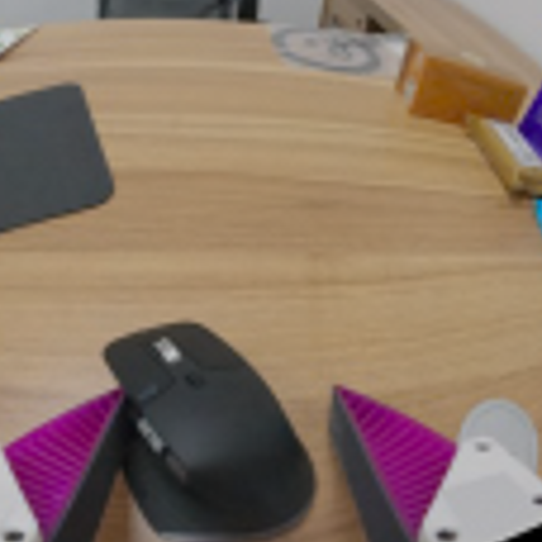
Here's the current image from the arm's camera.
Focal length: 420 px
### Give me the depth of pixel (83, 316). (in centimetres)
Roughly 22.3 centimetres.

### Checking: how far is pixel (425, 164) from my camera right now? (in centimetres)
Around 37.7 centimetres.

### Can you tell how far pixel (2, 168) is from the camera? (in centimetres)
Looks like 28.4 centimetres.

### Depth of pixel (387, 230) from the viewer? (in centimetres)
30.9 centimetres or so.

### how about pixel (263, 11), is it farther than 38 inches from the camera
yes

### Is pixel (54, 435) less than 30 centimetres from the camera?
yes

